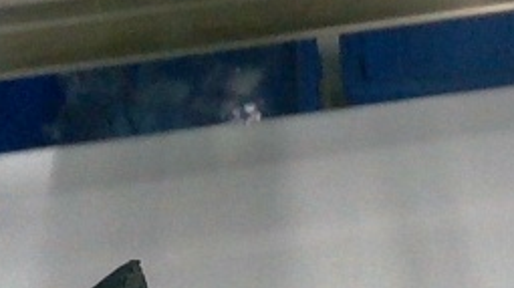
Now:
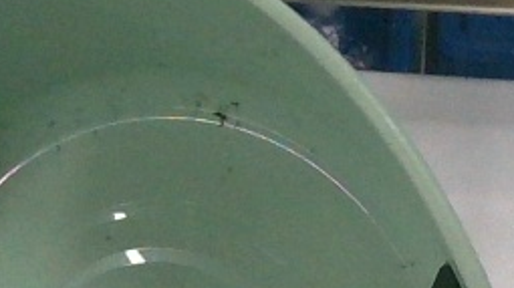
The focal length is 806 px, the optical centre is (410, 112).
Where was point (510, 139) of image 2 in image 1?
[375, 161]
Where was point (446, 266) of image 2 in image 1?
on the gripper
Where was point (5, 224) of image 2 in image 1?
out of view
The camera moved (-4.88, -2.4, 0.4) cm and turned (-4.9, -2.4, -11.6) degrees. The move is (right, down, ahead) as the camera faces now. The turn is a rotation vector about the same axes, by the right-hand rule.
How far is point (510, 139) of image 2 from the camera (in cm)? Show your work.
Same point in image 1: (375, 161)
Lens distortion: small
Corrected for the turn = (375, 161) rotated by (4.9, 2.4, 11.6) degrees = (406, 88)
Disparity in x = 406 - 510 = -104 px
Pixels from centre = 406 - 410 = -4 px
Depth = (focal length × move right - pixels from centre × move ahead) / disparity = (806 × (-4.88) - (-4) × 0.4) / (-104) = (-3933.28 - (-1.6)) / (-104) = -3931.68 / (-104) = 37.8 cm
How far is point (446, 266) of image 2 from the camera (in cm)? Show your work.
Same point in image 1: it moves with the camera, so can't triangulate
Depth ≈ 8.5 cm
